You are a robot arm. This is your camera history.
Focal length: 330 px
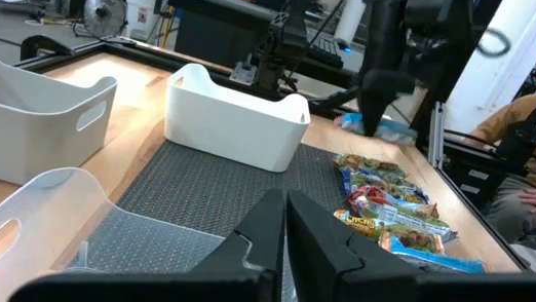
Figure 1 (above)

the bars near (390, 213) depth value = 398 mm
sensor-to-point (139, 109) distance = 515 mm
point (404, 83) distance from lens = 441 mm
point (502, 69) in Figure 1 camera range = 3019 mm
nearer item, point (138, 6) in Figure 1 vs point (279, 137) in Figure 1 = Point (279, 137) in Figure 1
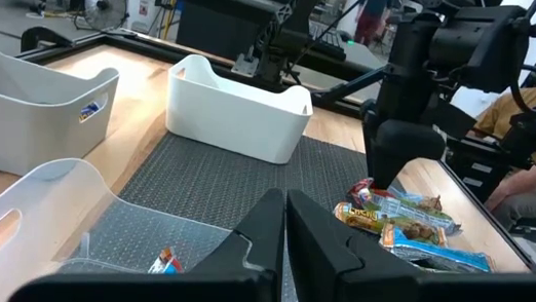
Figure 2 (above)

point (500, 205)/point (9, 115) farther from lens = Point (500, 205)
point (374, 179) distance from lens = 408 mm
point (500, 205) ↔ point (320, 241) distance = 1791 mm
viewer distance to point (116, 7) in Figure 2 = 3252 mm
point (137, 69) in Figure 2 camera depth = 638 mm
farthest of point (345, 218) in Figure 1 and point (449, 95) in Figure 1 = Point (449, 95) in Figure 1
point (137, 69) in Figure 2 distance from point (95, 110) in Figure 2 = 290 mm
